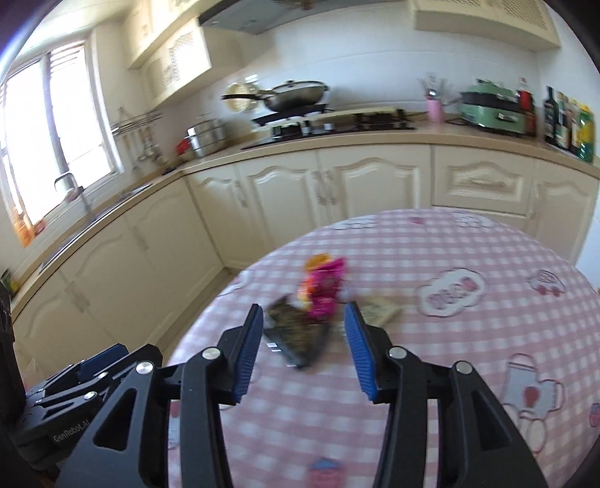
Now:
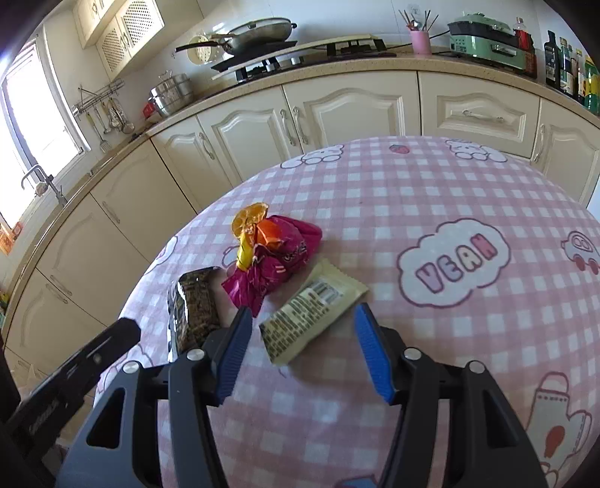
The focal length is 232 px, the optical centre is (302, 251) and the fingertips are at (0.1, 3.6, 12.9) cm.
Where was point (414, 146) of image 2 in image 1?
[428, 217]
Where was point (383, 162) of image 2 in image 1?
[406, 230]
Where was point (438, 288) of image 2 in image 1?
[439, 307]
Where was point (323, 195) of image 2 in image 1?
[365, 251]
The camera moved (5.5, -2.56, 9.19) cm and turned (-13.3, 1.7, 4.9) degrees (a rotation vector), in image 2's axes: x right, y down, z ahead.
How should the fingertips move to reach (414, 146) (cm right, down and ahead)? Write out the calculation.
Match in image 1: (428, 217)
Lens distortion: too large to triangulate
Estimated depth: about 22.7 cm
Right of the camera: about 13.1 cm
Down from the camera: about -12.2 cm
Offset = (right, down, depth) - fingertips = (13.1, -12.2, 22.7) - (0.1, 3.6, 12.9) = (13.0, -15.8, 9.8) cm
Between the fingers? no
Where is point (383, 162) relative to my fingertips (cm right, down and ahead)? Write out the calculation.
Match in image 1: (406, 230)
Lens distortion: too large to triangulate
Estimated depth: about 21.8 cm
Right of the camera: about 8.4 cm
Down from the camera: about -9.2 cm
Offset = (right, down, depth) - fingertips = (8.4, -9.2, 21.8) - (0.1, 3.6, 12.9) = (8.3, -12.8, 8.9) cm
Between the fingers? no
